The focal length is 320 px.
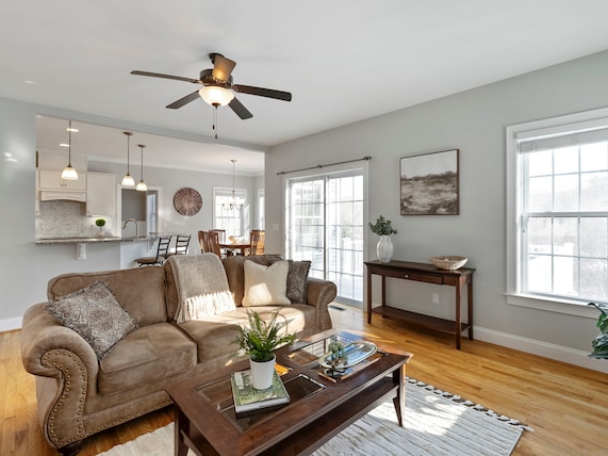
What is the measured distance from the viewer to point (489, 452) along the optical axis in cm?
169

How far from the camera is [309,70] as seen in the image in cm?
300

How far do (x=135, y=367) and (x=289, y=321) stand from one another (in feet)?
3.95

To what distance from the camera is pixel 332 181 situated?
4980mm

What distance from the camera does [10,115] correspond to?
3.81 metres

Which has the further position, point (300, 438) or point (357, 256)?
point (357, 256)

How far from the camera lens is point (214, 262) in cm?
300

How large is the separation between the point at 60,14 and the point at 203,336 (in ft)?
8.08

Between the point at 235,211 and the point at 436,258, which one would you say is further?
the point at 235,211

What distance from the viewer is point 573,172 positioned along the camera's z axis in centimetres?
277

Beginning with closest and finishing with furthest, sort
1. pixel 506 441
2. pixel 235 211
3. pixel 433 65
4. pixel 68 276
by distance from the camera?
pixel 506 441 → pixel 68 276 → pixel 433 65 → pixel 235 211

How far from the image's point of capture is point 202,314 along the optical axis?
274 centimetres

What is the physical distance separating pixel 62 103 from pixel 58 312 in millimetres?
3133

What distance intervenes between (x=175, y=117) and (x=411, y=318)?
4003 millimetres

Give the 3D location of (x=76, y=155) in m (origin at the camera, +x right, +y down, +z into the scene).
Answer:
(-4.67, -1.50, 6.71)

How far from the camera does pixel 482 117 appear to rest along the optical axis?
3.26 meters

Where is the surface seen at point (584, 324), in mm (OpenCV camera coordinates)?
(2442, 839, 2645)

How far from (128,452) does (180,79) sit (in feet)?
7.94

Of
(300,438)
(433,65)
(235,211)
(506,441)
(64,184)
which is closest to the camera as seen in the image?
(300,438)

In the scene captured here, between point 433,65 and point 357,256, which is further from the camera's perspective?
point 357,256

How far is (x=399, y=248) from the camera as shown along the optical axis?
405 cm

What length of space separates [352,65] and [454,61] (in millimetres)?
901

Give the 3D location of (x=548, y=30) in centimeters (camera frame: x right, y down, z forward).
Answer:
(184, -149, 230)
